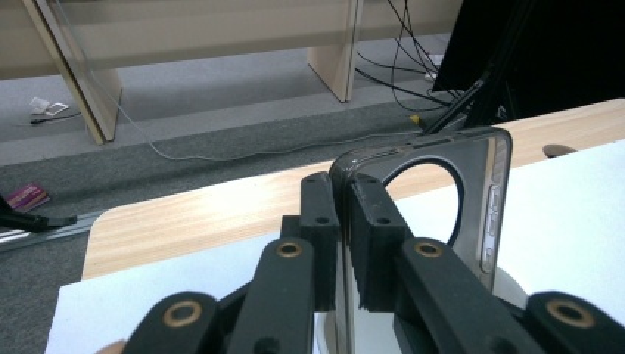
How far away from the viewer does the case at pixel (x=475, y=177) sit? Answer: 0.15 m.
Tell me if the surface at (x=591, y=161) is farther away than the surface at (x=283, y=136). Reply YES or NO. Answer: NO.
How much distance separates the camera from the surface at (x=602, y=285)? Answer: 0.25 m.
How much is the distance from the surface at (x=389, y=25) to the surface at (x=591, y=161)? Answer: 1.39 m.
